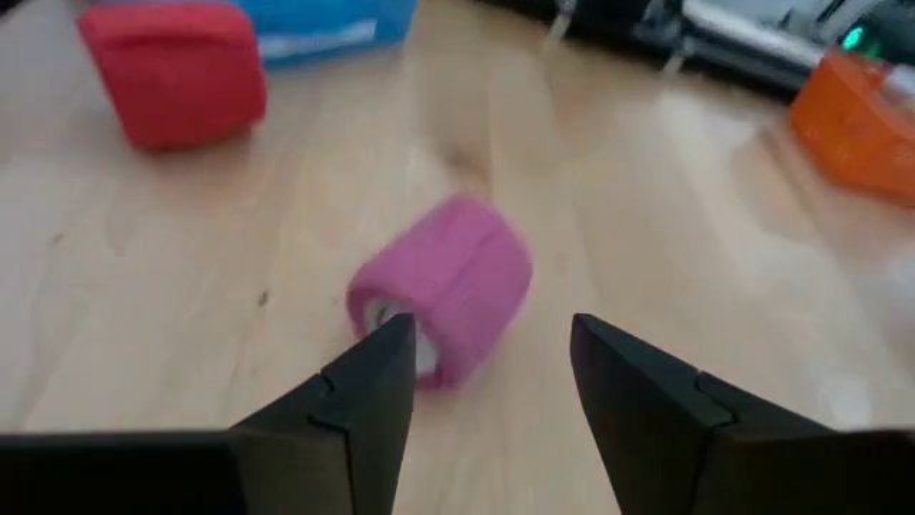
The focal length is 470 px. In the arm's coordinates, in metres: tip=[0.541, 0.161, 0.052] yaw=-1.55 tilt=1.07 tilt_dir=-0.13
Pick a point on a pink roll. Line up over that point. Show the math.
Pink roll: at (439, 286)
Where the gripper would land: (436, 424)
Offset right in the image ≈ -0.012 m
Offset up in the image ≈ 0.022 m
Image right, in the arm's axes = (cos(yaw), sin(yaw)) = (cos(-1.55), sin(-1.55)) = (0.021, -1.000)
Image up, in the arm's axes = (-sin(yaw), cos(yaw)) = (1.000, 0.021)
Move = offset right * image right + offset up * image up = -0.012 * (0.021, -1.000) + 0.022 * (1.000, 0.021) = (0.022, 0.012) m
Target = tip + move = (0.541, 0.161) + (0.022, 0.012) = (0.563, 0.173) m
Distance to move = sqrt(0.022^2 + 0.012^2) = 0.025 m
Already lined up (within 0.02 m)? 0.025 >= 0.02, so no
